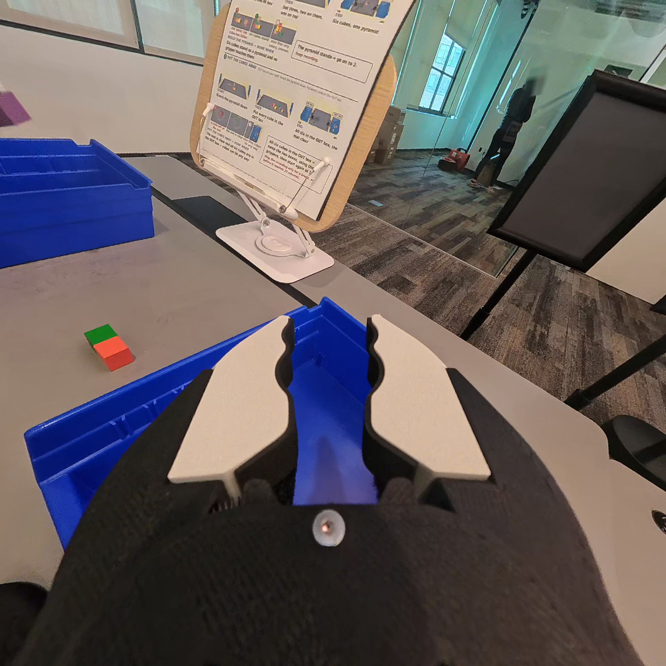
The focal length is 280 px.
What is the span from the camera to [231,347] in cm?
26.8

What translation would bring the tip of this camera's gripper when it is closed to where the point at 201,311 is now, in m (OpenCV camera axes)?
(-0.199, -0.026, 0.279)

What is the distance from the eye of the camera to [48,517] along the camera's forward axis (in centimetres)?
22.8

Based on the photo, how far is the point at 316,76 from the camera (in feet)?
1.233

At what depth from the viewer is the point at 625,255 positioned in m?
2.845

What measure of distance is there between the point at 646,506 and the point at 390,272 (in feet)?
6.171

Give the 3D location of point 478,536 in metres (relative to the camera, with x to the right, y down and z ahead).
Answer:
(0.025, 0.036, 0.049)

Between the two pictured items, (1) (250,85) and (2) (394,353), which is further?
(1) (250,85)

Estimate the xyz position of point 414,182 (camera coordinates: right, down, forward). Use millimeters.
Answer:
(1302, -2396, 4453)

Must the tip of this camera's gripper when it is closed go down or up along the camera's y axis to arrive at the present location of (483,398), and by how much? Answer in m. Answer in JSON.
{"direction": "down", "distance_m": 0.026}

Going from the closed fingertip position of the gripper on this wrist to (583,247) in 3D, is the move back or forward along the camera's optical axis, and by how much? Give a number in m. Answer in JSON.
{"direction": "forward", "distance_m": 0.499}

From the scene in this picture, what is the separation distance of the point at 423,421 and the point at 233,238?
1.980ft

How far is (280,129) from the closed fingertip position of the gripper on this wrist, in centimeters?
40.6

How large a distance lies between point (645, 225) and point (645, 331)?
3.591 ft

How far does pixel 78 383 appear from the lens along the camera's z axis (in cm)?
30.8

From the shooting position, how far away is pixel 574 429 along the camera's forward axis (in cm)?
42.8

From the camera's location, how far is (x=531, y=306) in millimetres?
2273

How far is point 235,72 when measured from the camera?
1.422 feet

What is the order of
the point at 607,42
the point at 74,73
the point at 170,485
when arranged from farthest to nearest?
the point at 607,42 > the point at 74,73 > the point at 170,485

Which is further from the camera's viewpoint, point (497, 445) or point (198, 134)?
point (198, 134)

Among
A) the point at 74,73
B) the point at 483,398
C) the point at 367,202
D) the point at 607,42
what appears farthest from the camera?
the point at 607,42

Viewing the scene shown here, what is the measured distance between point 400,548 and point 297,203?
0.443 meters

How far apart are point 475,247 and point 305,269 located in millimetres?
2945

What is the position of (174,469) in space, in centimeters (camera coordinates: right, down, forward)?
(-3.6, 3.1, 6.4)

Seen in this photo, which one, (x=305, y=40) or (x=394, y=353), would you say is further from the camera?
(x=305, y=40)

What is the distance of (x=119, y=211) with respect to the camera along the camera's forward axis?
458 mm
